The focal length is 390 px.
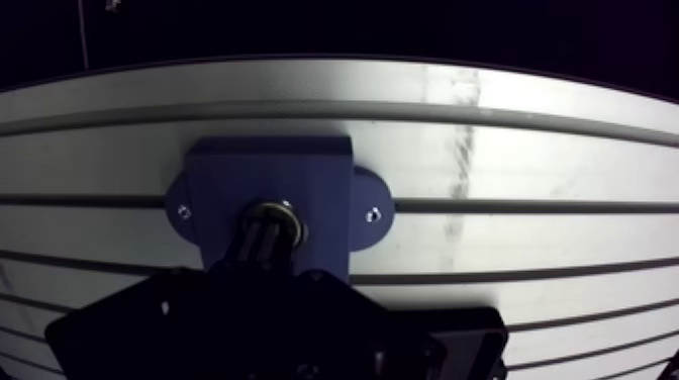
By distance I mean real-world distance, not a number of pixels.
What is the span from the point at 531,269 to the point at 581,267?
0.151 ft

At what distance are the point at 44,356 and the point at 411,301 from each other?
0.351 meters

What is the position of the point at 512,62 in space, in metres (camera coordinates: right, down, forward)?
(0.087, -0.068, 0.167)

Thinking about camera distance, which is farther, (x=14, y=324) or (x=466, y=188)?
(x=14, y=324)

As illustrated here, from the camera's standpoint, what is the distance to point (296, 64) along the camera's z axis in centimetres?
16.6

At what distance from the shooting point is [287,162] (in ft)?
0.548

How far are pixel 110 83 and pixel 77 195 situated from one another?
83 millimetres

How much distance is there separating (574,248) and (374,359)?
0.187 meters

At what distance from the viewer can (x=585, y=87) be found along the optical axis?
0.548 feet

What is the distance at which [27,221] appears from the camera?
0.677 feet

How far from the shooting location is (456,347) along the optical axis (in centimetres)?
24.5

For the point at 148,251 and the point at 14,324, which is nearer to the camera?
the point at 148,251

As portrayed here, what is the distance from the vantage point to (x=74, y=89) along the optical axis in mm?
167

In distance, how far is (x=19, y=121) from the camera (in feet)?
0.586

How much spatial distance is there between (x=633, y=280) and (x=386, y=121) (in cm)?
23.6

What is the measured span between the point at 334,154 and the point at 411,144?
0.041m

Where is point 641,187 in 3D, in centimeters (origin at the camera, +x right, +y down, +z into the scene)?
(19.8, -0.8, 19.3)

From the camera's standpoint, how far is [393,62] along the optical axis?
16.6cm

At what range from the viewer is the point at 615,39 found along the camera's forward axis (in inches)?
6.19

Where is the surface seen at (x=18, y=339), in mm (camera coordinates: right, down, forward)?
(-318, 139, 273)

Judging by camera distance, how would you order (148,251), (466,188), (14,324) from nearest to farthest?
(466,188)
(148,251)
(14,324)

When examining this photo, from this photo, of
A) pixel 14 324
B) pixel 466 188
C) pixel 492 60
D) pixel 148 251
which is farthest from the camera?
pixel 14 324

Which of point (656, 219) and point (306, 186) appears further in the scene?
point (656, 219)
